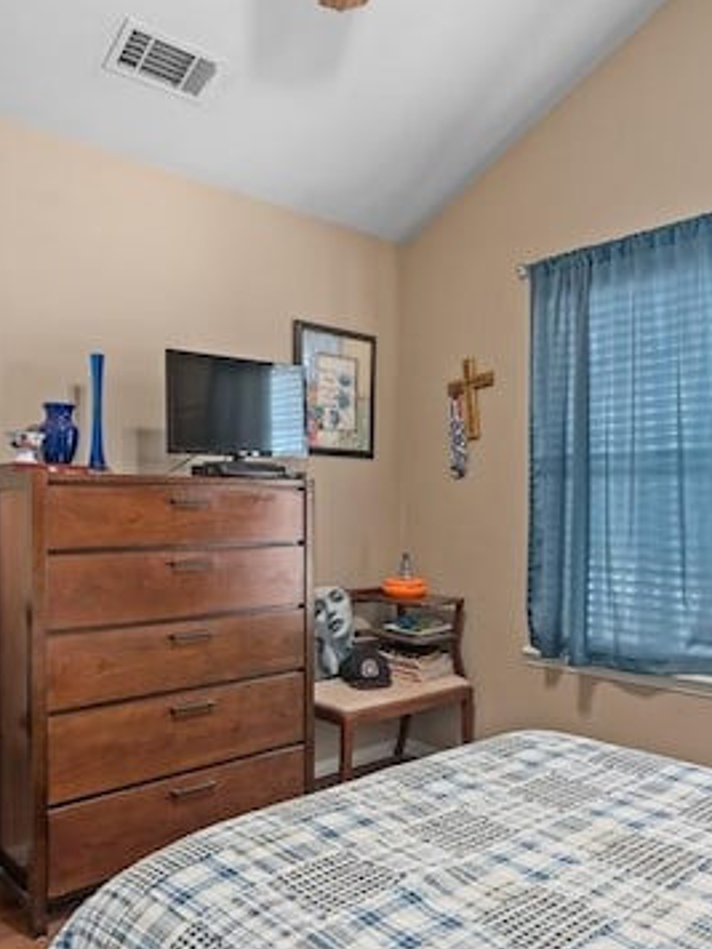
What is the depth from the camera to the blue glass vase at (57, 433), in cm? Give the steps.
Opposite edges: (59, 401), (59, 465)
Physical span parallel to the image plane ~ 19.6 cm
Apparent span = 465 - 401 = 64 px
Focal length ~ 790 px
Distance = focal length * physical span / apparent span = 790 * 19.6 / 64 = 241.9 cm
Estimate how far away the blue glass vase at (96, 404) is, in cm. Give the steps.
Opposite edges: (97, 351), (97, 470)
Physical span parallel to the image plane ~ 38.6 cm
Apparent span = 470 - 351 = 119 px
Distance = focal length * physical span / apparent span = 790 * 38.6 / 119 = 256.3 cm
